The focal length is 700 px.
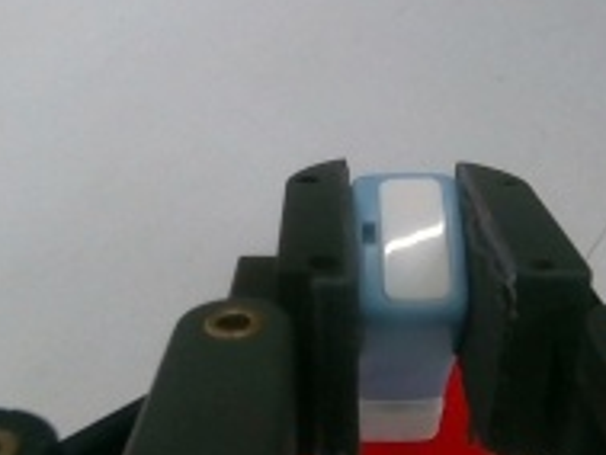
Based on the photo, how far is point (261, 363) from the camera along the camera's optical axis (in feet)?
0.233

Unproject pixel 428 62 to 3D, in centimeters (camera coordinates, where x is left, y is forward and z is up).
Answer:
(-4.6, 25.5, 5.9)

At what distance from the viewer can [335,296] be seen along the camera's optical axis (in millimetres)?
82

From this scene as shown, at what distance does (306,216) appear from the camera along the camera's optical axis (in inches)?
3.85

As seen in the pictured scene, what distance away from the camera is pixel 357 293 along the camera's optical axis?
84mm

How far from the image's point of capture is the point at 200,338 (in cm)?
7.5

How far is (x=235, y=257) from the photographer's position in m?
0.200

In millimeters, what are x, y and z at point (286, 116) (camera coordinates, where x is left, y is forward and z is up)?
(5, 235, 36)

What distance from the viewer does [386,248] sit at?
0.099 meters

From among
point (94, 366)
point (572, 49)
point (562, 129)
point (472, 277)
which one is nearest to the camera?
point (472, 277)

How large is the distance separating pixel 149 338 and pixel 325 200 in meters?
0.098

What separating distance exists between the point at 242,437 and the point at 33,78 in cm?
21.2

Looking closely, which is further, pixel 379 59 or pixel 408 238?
pixel 379 59

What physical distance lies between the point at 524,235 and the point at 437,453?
8.1 centimetres

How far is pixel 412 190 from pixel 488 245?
0.061 feet

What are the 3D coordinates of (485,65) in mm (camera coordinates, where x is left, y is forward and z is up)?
(-67, 254, 59)

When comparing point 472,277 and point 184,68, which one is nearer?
point 472,277

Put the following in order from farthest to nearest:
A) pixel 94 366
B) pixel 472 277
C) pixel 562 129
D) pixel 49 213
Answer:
1. pixel 562 129
2. pixel 49 213
3. pixel 94 366
4. pixel 472 277

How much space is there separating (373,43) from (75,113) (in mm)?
107

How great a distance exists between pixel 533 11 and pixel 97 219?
185 mm

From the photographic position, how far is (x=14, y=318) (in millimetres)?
187

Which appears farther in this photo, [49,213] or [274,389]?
[49,213]

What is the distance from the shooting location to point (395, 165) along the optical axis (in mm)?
223
